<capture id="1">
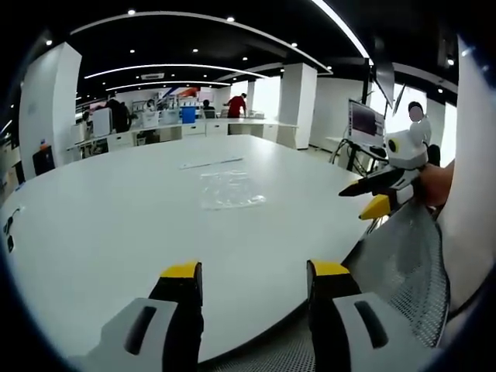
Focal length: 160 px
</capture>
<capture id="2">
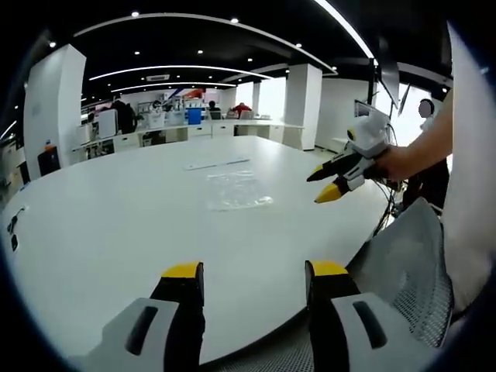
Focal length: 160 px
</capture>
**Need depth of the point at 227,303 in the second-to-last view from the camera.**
0.6 ft, roughly.

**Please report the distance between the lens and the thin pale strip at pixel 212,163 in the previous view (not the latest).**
I'd say 2.2 ft.

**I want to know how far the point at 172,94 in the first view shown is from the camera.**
Approximately 18.2 ft.

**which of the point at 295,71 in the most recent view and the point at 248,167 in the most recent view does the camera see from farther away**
Farther: the point at 295,71 in the most recent view

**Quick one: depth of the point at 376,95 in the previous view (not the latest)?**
Roughly 9.2 ft from the viewpoint.

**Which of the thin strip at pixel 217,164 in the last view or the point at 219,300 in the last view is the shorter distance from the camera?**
The point at 219,300 in the last view is closer to the camera.

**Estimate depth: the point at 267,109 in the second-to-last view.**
It's 17.9 ft away.

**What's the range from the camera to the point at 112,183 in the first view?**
Looks like 1.4 ft.

